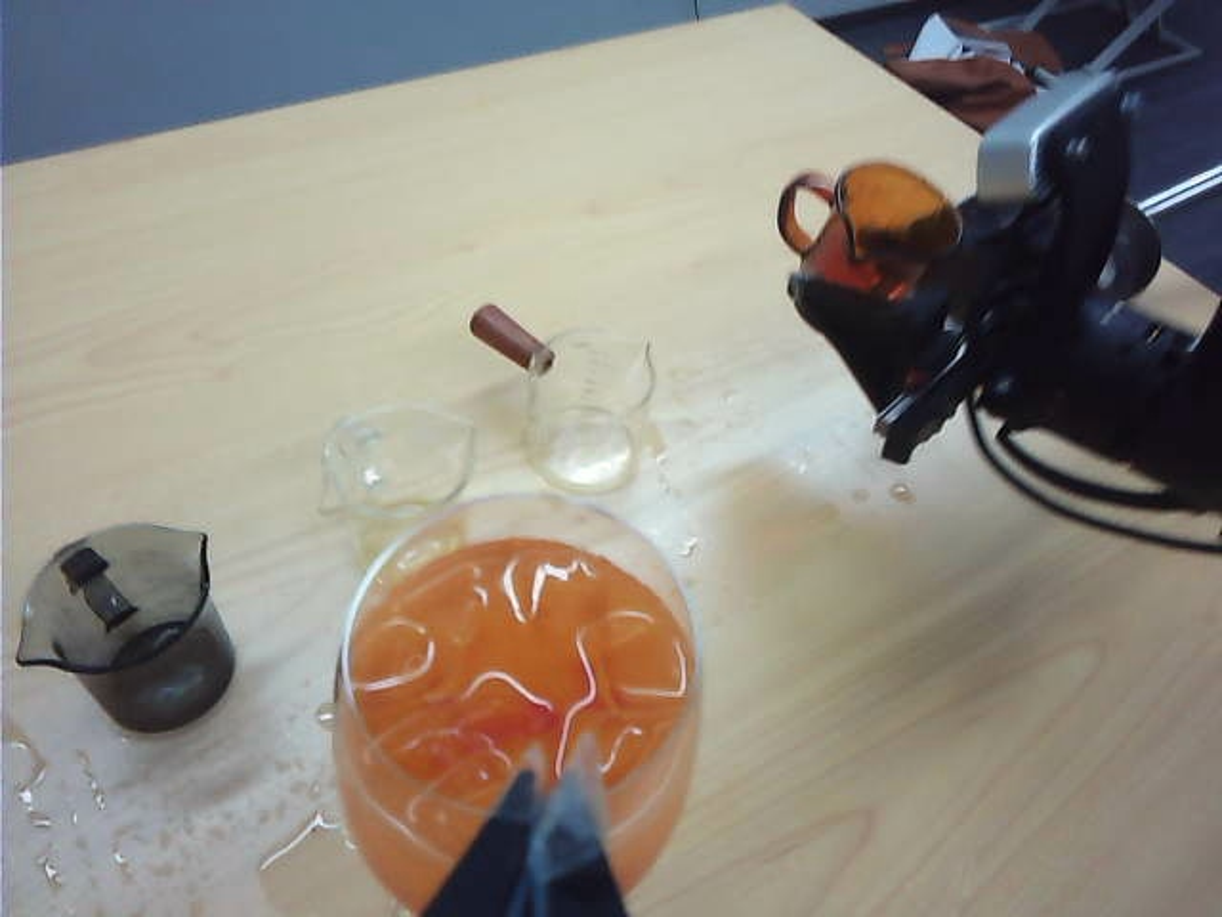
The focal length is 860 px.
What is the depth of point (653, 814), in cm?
16.7
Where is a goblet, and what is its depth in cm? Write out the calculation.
Location: (516, 688)
Endpoints: (335, 714), (698, 679)
Size in pixels = √((698 − 335)² + (714 − 679)²) = 365 px
True size ≈ 7.1 cm
Distance = focal length × true size / size in pixels = 860 × 7.1 / 365 = 16.7 cm
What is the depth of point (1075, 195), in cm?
30.3
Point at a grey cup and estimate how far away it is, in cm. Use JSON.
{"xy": [125, 621], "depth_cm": 34.6}
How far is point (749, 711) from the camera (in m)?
0.366
